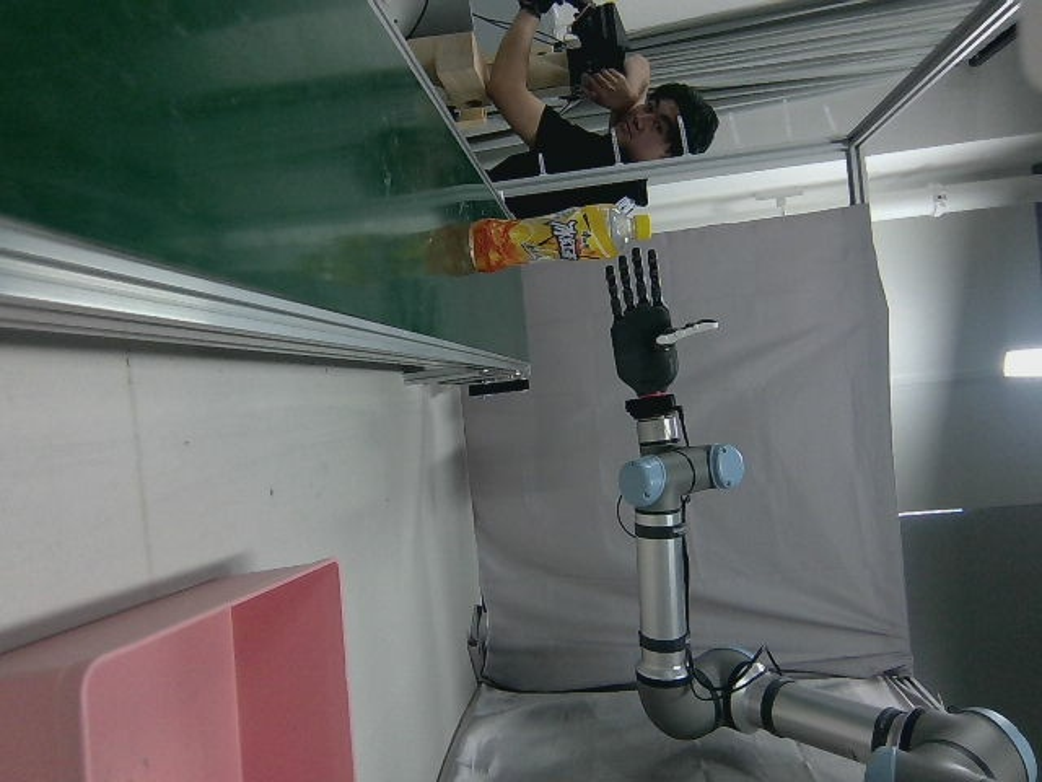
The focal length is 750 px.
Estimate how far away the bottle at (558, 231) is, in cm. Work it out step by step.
Actual size ≈ 5.9 cm
Edges: (556, 213), (563, 259)
Size in the image = √((563 - 556)² + (259 - 213)²) = 47 px
Distance = focal length × actual size / size in the image = 750 × 5.9 / 47 = 94.1 cm
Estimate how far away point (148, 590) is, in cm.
55.8
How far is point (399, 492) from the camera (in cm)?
119.3
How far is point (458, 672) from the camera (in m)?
1.446
